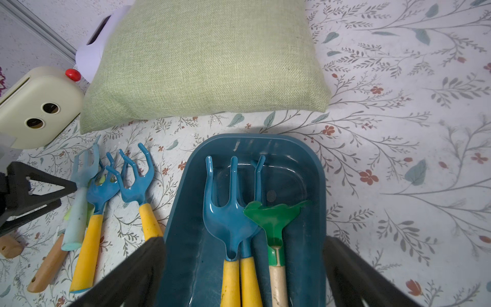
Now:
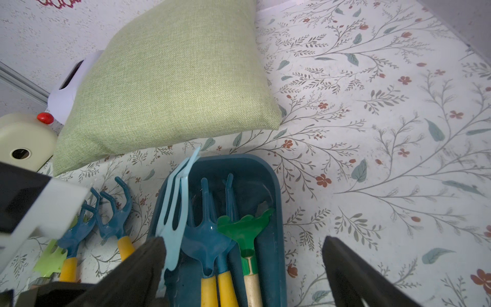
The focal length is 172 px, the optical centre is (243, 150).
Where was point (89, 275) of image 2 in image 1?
[111, 234]
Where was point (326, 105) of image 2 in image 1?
[381, 90]
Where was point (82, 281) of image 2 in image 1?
[105, 238]
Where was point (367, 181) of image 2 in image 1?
[425, 186]
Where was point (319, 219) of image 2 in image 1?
[359, 220]
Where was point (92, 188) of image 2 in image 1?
[117, 150]
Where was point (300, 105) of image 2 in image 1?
[348, 87]
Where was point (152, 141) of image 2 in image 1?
[180, 109]
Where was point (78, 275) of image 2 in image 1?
[102, 232]
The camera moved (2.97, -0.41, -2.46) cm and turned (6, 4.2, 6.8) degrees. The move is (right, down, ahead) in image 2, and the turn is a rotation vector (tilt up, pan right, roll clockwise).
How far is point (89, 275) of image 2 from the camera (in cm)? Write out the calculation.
In image 1: (111, 234)
Lens distortion: small, but non-square pixels can throw off triangulation
Depth ≈ 28.7 cm
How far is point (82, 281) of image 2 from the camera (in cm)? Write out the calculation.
In image 1: (105, 238)
Lens distortion: small, but non-square pixels can throw off triangulation
Depth ≈ 28.6 cm
